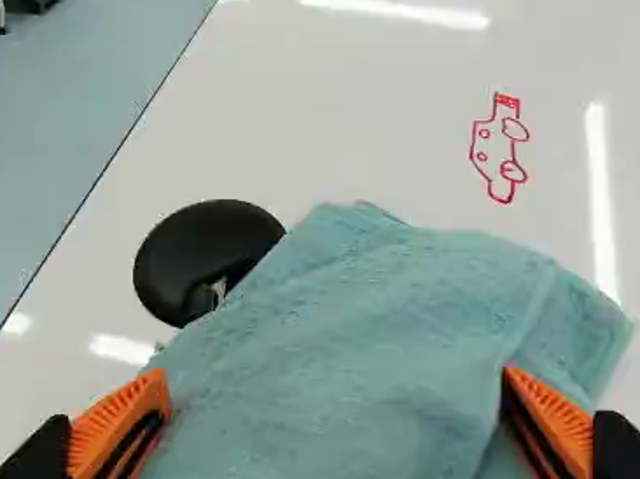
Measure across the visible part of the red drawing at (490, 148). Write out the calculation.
Real size ≈ 3.2 cm
Edges: (469, 147), (516, 150)
Size in the image = √((516 - 469)² + (150 - 147)²) = 47 px
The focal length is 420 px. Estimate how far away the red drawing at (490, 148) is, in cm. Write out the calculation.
Distance = focal length · real size / size in the image = 420 · 3.2 / 47 = 28.6 cm
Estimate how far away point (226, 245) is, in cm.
20.8
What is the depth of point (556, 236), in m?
0.246
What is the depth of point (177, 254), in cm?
20.6
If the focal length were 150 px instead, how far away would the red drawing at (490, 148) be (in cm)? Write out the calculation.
Distance = focal length · real size / size in the image = 150 · 3.2 / 47 = 10.2 cm
